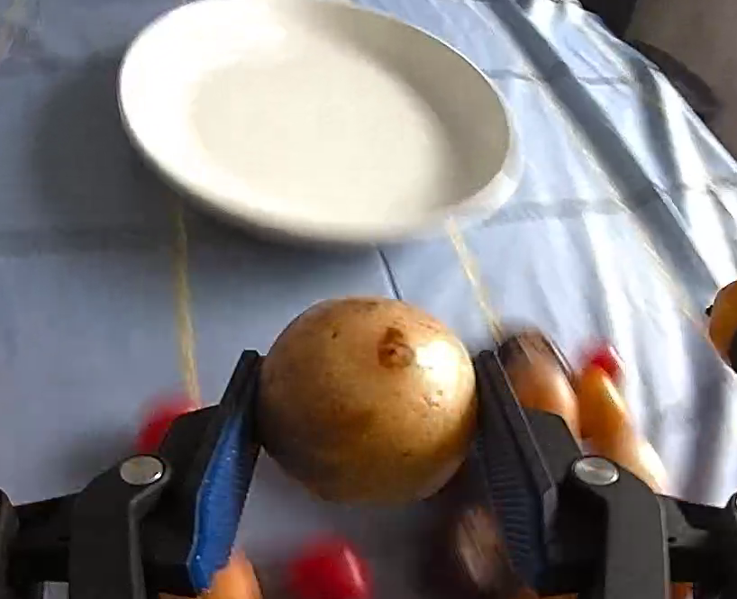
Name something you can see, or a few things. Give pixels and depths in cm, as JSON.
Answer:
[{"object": "white plate", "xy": [232, 33], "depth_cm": 36.2}, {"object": "round tan fruit", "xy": [368, 400], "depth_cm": 9.6}]

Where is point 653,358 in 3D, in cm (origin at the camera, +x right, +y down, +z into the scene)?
(17.2, 4.0, 30.5)

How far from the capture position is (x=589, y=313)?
12.35 inches

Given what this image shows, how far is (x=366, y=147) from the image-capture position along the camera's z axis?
344 mm

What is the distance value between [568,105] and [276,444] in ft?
1.47

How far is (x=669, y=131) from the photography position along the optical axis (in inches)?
17.95

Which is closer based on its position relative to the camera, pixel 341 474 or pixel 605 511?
pixel 605 511

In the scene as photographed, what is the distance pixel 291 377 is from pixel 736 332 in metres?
0.14

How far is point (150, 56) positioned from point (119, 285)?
0.523 feet

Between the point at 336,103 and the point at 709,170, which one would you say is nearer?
the point at 336,103

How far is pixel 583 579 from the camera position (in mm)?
68

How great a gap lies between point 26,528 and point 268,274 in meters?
0.21

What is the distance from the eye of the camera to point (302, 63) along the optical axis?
0.38 m

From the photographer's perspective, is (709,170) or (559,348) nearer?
(559,348)

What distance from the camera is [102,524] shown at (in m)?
0.07

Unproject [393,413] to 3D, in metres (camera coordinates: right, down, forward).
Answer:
(0.004, 0.020, 0.096)

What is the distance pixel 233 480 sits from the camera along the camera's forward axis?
0.09 m

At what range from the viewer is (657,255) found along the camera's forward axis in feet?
1.19
